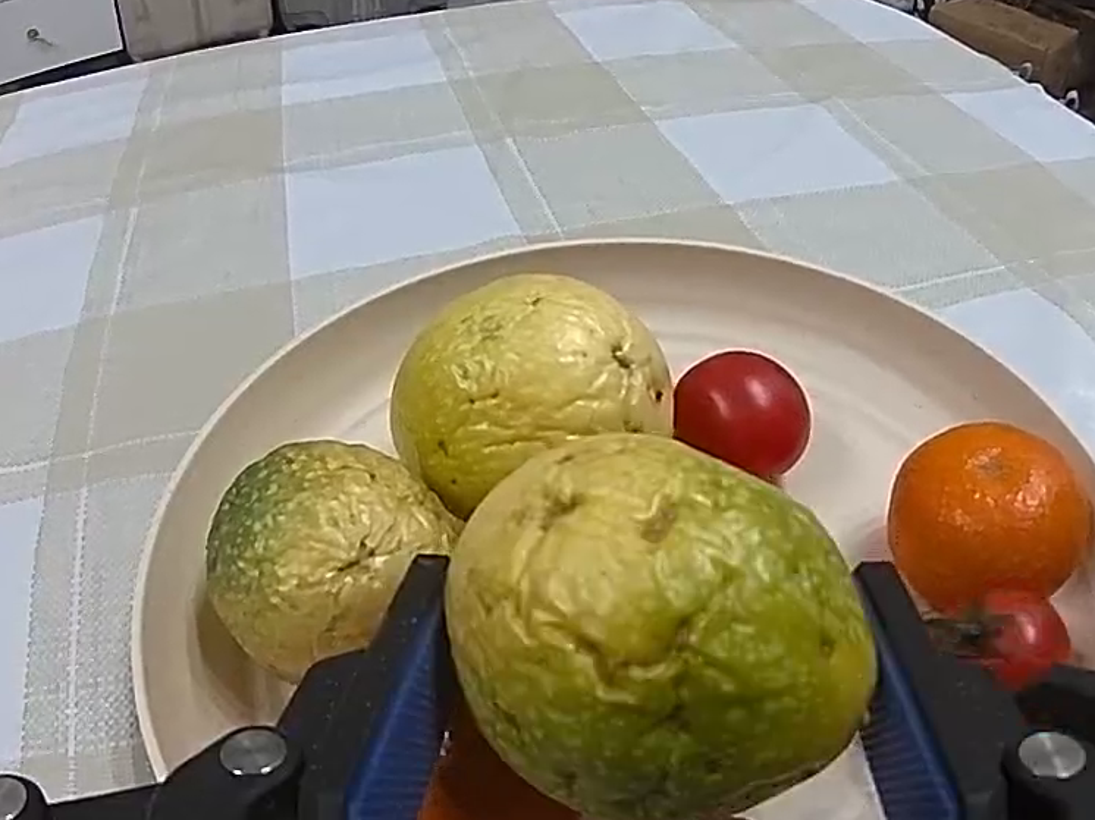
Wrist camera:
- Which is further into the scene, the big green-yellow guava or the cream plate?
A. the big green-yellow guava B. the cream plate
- B
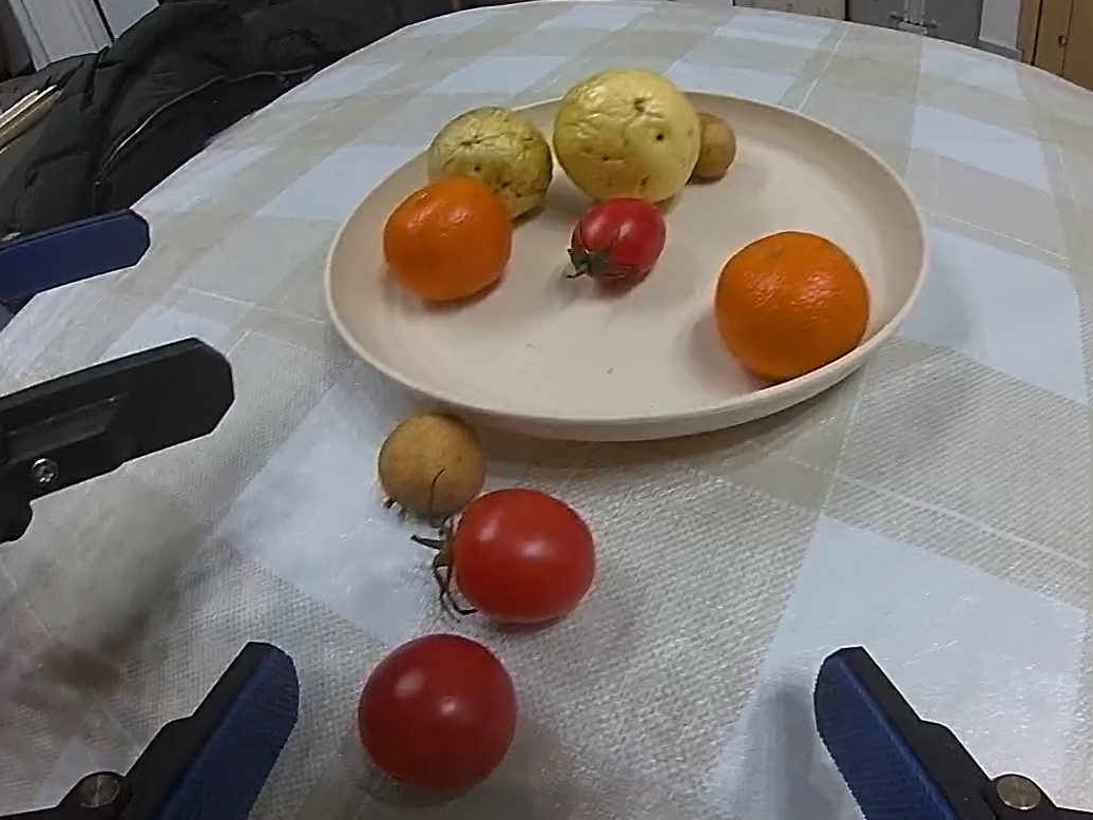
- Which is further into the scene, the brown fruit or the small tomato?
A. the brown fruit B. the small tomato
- B
